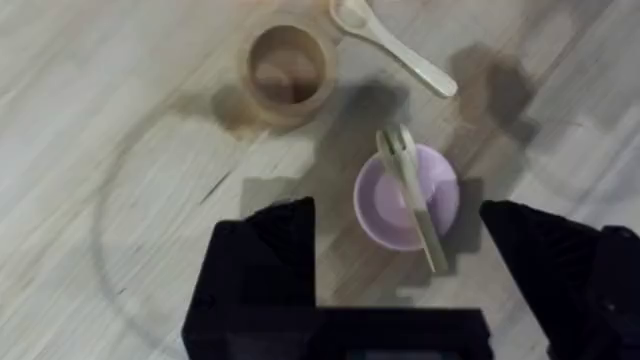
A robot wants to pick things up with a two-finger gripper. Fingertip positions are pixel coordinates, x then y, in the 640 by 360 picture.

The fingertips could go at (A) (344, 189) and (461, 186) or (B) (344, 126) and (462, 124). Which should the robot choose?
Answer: A

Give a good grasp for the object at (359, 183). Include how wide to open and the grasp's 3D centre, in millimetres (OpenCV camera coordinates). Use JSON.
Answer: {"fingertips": [[392, 254], [425, 139]], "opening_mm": 90, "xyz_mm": [69, 10, 272]}

